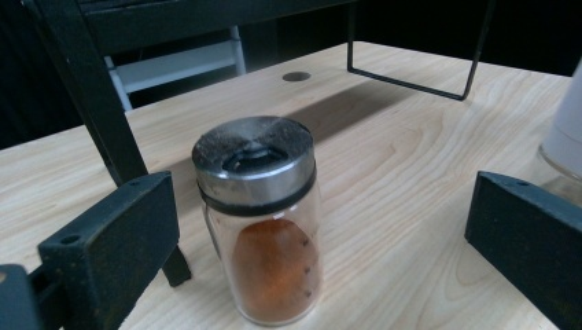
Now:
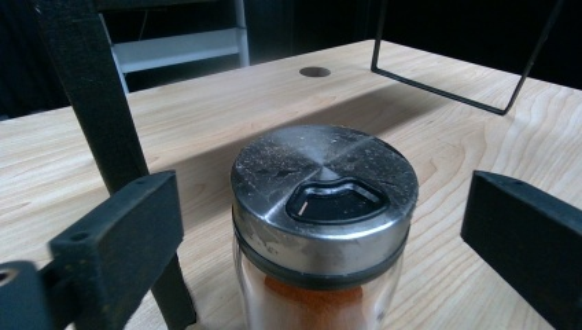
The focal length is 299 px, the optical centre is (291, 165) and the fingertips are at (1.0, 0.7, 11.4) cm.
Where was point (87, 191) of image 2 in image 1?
[102, 192]
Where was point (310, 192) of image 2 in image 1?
[241, 157]
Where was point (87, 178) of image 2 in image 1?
[101, 181]
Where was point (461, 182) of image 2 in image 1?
[415, 159]
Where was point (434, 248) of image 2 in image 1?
[384, 212]
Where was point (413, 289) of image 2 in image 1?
[363, 244]
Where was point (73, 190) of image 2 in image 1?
[90, 192]
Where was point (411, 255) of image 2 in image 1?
[365, 219]
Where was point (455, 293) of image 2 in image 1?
[396, 244]
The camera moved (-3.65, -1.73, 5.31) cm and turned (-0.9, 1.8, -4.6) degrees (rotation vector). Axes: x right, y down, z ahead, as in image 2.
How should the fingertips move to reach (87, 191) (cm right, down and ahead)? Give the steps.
Same point in image 1: (102, 192)
Lens distortion: small, but the shift is too small to rely on once the turn is undone
Depth by eye: about 26.9 cm
Right of the camera: about -18.5 cm
Down from the camera: about 2.4 cm
From the fingertips = (right, down, depth) - fingertips = (-18.5, 2.4, 26.9) - (1.0, 0.7, 11.4) = (-19.5, 1.7, 15.5) cm
Between the fingers? no
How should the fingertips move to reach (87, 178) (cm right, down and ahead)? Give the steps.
Same point in image 1: (101, 181)
Lens distortion: small
Corrected for the turn = (101, 181) rotated by (0.9, -1.8, 4.6) degrees = (87, 161)
Shift in y = 161 - 178 = -17 px
Pixels from centre = 161 - 165 = -4 px
Depth = (focal length * move down - pixels from centre * move ahead) / shift = (299 * (-1.73) - (-4) * 5.31) / (-17) = (-517.27 - (-21.24)) / (-17) = -496.03 / (-17) = 29.2 cm
Right of the camera: about -20.1 cm
Down from the camera: about 1.2 cm
From the fingertips = (right, down, depth) - fingertips = (-20.1, 1.2, 29.2) - (1.0, 0.7, 11.4) = (-21.1, 0.5, 17.8) cm
Between the fingers? no
